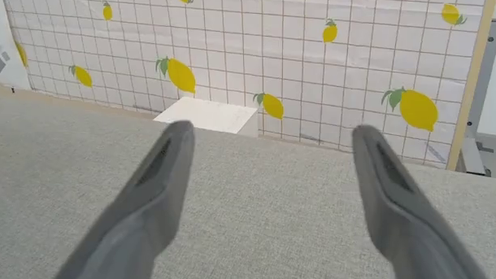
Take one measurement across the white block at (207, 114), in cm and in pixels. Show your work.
Real size ≈ 22.7 cm
Endpoints: (167, 108), (257, 122)
Size in the image = √((257 − 167)² + (122 − 108)²) = 91 px
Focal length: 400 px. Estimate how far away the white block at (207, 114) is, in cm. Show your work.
Depth = focal length × real size ÷ size in the image = 400 × 22.7 ÷ 91 = 99.8 cm
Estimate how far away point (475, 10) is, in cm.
74.4
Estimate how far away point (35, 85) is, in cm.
127.9
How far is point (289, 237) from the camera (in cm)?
30.4
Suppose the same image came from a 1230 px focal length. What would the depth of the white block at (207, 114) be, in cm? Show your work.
Depth = focal length × real size ÷ size in the image = 1230 × 22.7 ÷ 91 = 306.8 cm
